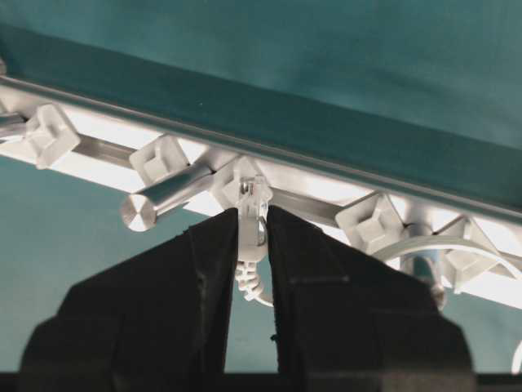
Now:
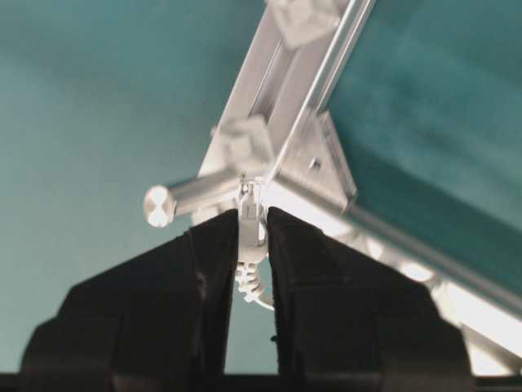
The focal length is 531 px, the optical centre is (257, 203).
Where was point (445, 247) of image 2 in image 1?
[88, 90]
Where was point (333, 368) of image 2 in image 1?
on the gripper
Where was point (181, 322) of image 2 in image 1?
on the gripper
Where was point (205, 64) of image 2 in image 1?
out of view
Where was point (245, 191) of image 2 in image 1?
moved
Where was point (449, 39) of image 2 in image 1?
out of view
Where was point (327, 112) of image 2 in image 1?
out of view
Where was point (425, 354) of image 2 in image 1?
on the gripper
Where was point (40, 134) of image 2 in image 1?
out of view
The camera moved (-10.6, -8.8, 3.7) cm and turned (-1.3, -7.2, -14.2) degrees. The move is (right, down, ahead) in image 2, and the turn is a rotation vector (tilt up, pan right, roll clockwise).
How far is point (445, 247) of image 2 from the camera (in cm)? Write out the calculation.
Same point in image 1: (88, 90)
Lens distortion: small
Without the rotation = (88, 90) rotated by (1.3, 7.2, 14.2) degrees = (191, 52)
Disparity in x = 191 - 445 = -254 px
Pixels from centre = 191 - 257 = -66 px
Depth = (focal length * move right - pixels from centre * move ahead) / disparity = (531 * (-10.6) - (-66) * 3.7) / (-254) = (-5628.6 - (-244.2)) / (-254) = -5384.4 / (-254) = 21.2 cm
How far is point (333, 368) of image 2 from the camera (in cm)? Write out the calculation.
Same point in image 1: it moves with the camera, so can't triangulate
Estimated depth: about 7.0 cm
